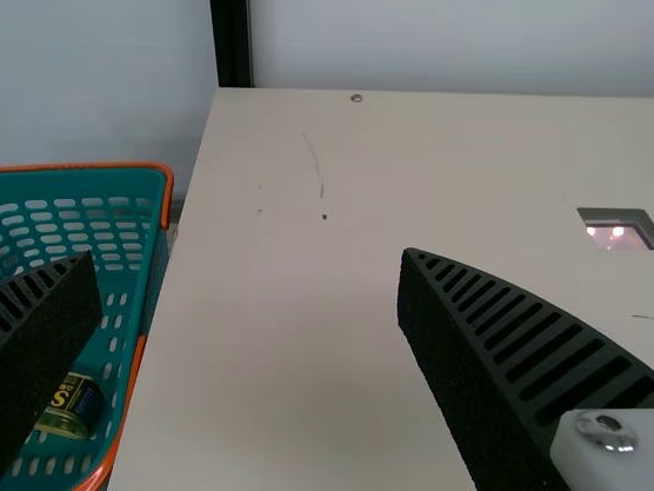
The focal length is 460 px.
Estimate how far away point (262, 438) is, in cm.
28.2
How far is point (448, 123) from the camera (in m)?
0.508
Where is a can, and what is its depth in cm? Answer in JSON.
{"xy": [72, 412], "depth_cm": 47.0}
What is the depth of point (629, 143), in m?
0.482
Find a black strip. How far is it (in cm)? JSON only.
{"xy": [232, 0], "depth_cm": 49.1}
